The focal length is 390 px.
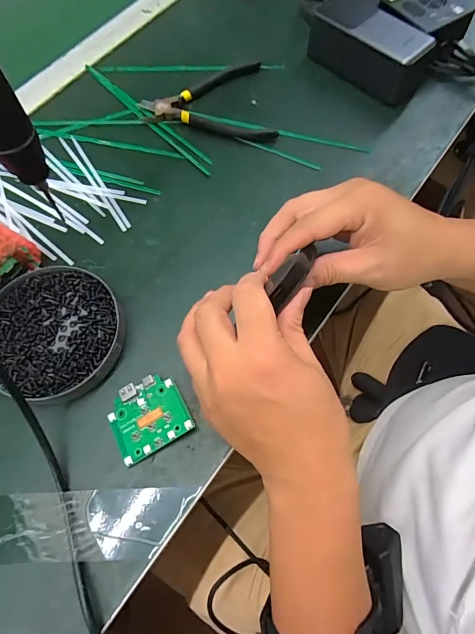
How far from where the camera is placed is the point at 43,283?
13.23 inches

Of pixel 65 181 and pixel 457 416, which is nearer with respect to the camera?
pixel 457 416

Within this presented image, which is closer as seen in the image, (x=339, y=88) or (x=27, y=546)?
(x=27, y=546)

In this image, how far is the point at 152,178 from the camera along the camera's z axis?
400 millimetres

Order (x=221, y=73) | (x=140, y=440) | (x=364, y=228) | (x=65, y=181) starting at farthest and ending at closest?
(x=221, y=73), (x=65, y=181), (x=140, y=440), (x=364, y=228)

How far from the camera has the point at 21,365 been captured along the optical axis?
0.31m

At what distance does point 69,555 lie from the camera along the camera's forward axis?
26.7 cm

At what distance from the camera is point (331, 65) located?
452 millimetres

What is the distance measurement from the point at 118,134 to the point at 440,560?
0.48 meters

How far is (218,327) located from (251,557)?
0.923 ft

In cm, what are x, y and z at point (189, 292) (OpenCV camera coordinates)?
(-4.3, -2.2, 35.4)

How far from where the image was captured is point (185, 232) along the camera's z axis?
373 mm

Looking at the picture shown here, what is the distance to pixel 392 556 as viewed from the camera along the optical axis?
0.904ft

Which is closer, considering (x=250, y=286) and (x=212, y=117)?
(x=250, y=286)

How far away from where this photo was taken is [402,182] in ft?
1.29

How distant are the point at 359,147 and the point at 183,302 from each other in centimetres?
25.1

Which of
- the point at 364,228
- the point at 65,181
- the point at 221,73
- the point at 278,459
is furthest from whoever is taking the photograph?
the point at 221,73

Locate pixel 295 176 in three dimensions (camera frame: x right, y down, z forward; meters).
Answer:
(0.060, -0.144, 0.401)

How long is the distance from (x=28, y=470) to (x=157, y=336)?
5.46 inches

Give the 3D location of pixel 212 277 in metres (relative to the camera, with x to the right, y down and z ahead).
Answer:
(-0.023, -0.036, 0.358)

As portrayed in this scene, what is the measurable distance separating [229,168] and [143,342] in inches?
7.91

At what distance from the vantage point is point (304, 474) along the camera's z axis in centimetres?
23.1
